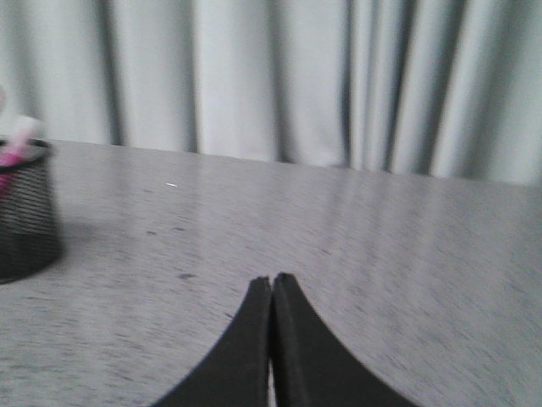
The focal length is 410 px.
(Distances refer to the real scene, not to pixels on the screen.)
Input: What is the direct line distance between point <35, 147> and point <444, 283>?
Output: 14.6 in.
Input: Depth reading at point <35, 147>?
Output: 14.5 in.
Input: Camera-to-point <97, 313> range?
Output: 11.8 in.
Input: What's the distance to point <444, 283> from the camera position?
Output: 13.7 in.
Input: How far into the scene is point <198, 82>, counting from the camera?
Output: 25.2 in.
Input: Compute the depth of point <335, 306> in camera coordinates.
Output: 12.4 in.
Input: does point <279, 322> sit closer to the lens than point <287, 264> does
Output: Yes.
